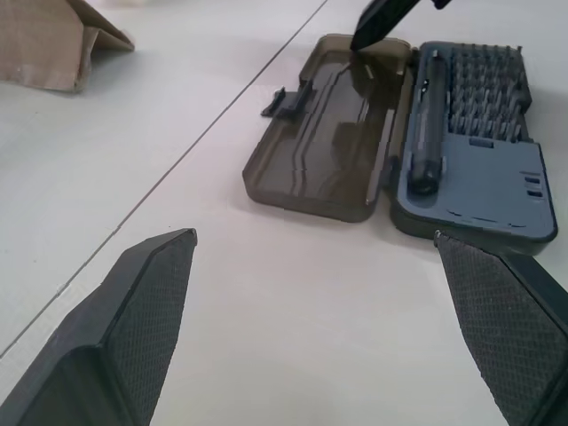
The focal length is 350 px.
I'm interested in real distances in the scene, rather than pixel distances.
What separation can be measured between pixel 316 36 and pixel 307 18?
42 millimetres

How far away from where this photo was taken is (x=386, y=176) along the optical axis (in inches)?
8.30

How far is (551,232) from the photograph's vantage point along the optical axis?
0.549ft

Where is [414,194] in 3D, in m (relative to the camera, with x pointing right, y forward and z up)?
(0.070, 0.186, 0.011)

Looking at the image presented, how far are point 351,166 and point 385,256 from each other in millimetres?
64

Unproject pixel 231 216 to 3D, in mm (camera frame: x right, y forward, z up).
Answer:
(-30, 198, -1)

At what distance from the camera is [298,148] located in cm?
22.8

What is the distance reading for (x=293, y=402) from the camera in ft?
0.447

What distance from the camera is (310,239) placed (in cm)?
18.5

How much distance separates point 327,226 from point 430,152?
0.237 ft

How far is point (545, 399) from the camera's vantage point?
0.200 ft

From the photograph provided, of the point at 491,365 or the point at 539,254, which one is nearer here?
the point at 491,365

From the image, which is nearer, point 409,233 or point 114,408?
point 114,408

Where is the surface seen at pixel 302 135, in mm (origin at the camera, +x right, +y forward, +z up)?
(12, 236, 53)

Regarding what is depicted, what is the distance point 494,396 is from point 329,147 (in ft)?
0.569

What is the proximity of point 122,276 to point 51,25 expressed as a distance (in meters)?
0.320

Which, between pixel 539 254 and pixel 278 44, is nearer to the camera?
pixel 539 254

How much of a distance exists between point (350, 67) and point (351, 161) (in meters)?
0.112

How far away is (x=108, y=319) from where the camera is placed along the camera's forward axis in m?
0.059

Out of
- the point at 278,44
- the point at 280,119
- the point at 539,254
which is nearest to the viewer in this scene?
the point at 539,254

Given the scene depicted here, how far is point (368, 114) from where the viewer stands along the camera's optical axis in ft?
0.811

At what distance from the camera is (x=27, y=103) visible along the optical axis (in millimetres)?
296

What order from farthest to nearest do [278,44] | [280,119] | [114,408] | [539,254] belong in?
[278,44], [280,119], [539,254], [114,408]
